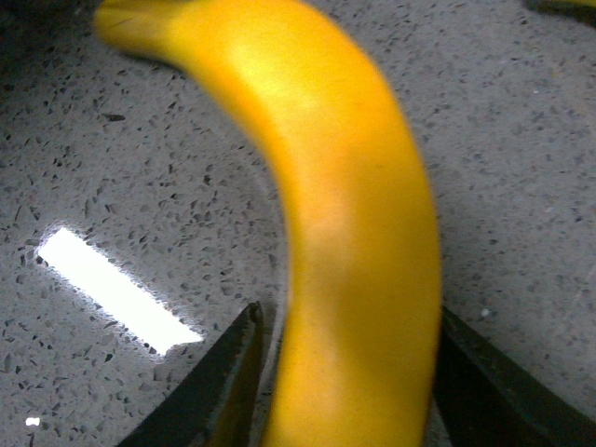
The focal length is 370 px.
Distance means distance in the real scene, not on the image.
The distance of the spot at column 176, row 278 from the spot at column 460, row 299 is about 8.5 cm.
As far as I can tell, the spot at column 278, row 165 is 8.4 cm from the camera.
The range from the camera to the spot at column 95, row 110 is 11.1 cm.
The picture puts the spot at column 540, row 348 at a depth of 11.2 cm.
In camera coordinates, the spot at column 133, row 291 has a depth of 10.3 cm.
Relative to the camera, the spot at column 460, row 299 sits at a depth of 11.3 cm.
